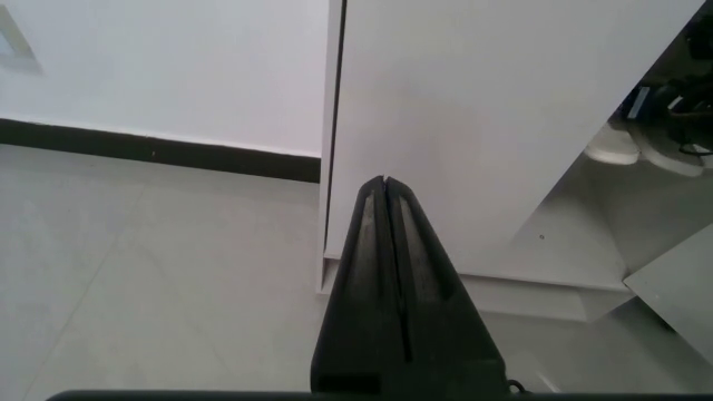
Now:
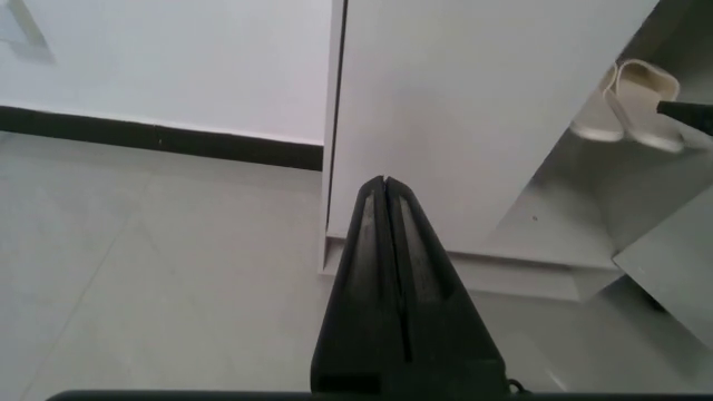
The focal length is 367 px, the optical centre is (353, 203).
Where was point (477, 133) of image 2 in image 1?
[482, 158]
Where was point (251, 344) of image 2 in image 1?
[245, 369]
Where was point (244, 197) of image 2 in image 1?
[240, 212]
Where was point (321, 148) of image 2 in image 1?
[319, 160]
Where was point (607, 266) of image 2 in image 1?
[617, 288]
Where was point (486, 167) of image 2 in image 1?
[492, 192]
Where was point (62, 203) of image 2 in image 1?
[52, 218]
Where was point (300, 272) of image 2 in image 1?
[297, 291]
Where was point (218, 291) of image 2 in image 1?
[212, 311]
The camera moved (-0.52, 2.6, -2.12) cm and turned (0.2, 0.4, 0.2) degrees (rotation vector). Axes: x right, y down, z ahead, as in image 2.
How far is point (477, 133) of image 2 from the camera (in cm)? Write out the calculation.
In image 1: (482, 158)
Lens distortion: small
Corrected for the turn = (482, 158) rotated by (-0.2, -0.4, -0.2) degrees = (479, 159)
Disparity in y = 159 - 133 = 26 px
Pixels from centre = 159 - 203 = -44 px
Depth = (focal length * move down - pixels from centre * move ahead) / disparity = (367 * 2.6 - (-44) * (-2.12)) / 26 = (954.2 - 93.28) / 26 = 860.92 / 26 = 33.1 cm
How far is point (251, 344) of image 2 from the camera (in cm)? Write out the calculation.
In image 1: (245, 369)
Lens distortion: small
Corrected for the turn = (245, 369) rotated by (-0.2, -0.4, -0.2) degrees = (243, 371)
Disparity in y = 371 - 344 = 27 px
Pixels from centre = 371 - 203 = 168 px
Depth = (focal length * move down - pixels from centre * move ahead) / disparity = (367 * 2.6 - 168 * (-2.12)) / 27 = (954.2 - (-356.16)) / 27 = 1310.36 / 27 = 48.5 cm
